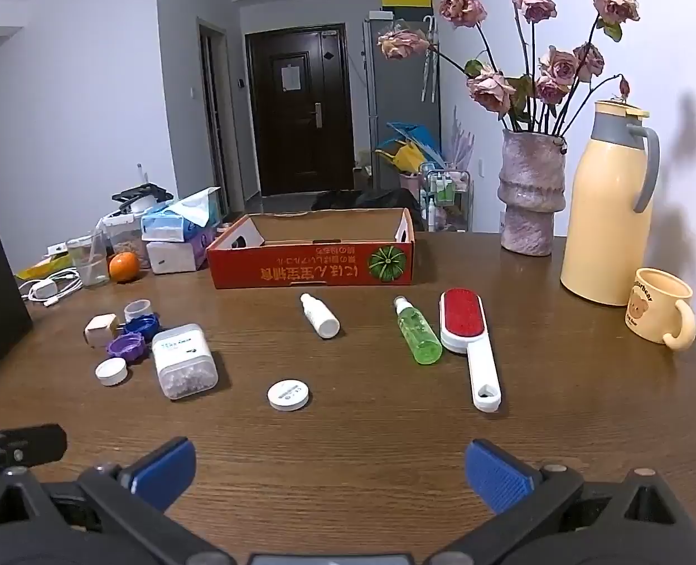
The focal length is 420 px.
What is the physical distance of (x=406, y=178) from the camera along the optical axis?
2.88 meters

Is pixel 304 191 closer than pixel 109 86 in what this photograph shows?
No

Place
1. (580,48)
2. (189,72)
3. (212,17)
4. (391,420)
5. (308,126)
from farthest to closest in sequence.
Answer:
(308,126) > (212,17) > (189,72) > (580,48) > (391,420)

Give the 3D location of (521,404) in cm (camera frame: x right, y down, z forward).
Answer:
(17.7, 11.9, 38.2)

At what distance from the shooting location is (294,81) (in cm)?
457.9

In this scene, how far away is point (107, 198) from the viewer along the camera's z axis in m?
2.89

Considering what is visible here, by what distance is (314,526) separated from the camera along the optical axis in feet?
0.88

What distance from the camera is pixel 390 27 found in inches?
110.98

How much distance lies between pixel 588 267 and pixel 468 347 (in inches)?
11.42

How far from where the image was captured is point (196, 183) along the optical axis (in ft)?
10.76

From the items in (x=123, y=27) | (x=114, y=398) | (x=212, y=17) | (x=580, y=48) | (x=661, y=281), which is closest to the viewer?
(x=114, y=398)

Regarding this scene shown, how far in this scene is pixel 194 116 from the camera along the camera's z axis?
10.615ft

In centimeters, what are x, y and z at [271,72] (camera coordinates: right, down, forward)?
(-88.6, -258.6, 452.7)

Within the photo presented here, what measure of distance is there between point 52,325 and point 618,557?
80.9 cm

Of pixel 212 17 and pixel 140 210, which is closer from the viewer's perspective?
pixel 140 210

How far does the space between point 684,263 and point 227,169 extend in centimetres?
413.2

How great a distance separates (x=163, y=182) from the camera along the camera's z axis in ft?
9.42

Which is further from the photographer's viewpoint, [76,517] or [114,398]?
[114,398]

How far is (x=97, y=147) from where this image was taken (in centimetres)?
272.2

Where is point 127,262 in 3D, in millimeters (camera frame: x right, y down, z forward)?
(-439, -53, 750)

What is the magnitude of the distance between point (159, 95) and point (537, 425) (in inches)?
123.71

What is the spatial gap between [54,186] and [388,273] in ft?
11.30

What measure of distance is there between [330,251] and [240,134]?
170.40 inches
